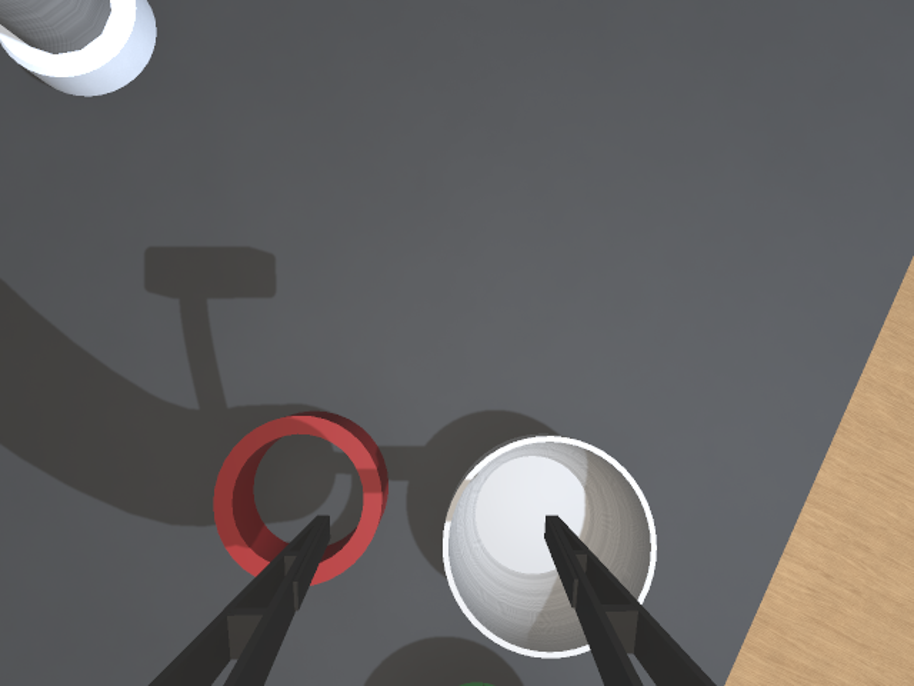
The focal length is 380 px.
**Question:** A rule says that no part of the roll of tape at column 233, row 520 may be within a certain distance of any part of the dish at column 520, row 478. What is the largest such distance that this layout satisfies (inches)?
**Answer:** 1.5

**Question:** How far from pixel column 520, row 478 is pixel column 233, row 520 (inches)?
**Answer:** 6.8

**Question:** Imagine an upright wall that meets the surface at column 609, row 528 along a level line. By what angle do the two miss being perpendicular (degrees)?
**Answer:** 57

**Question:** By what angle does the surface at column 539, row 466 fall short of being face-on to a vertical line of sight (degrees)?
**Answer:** 0

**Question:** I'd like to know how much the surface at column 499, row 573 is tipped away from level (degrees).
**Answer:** 50

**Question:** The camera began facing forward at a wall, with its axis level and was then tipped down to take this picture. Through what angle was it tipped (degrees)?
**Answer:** 86

